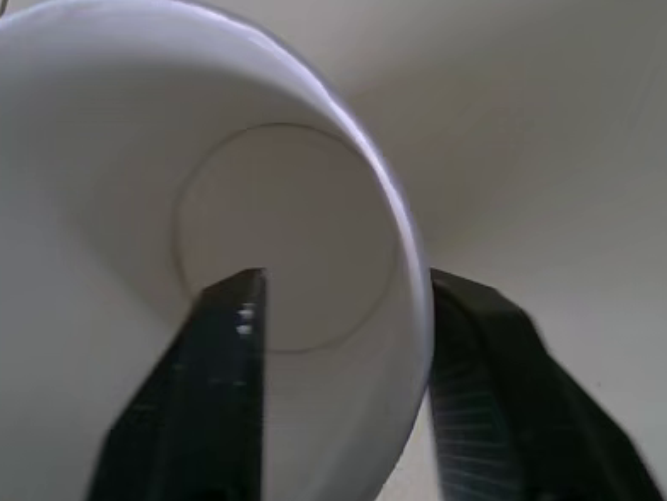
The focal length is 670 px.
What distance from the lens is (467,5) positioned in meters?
0.150

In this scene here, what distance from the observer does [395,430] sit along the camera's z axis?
0.264ft

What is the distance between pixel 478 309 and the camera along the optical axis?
7.8 cm

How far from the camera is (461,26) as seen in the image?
0.149 meters

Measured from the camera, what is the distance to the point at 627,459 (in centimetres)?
6.9

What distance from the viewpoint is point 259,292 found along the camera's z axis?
82 mm

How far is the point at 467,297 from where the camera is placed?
0.081m

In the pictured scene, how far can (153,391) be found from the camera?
68mm
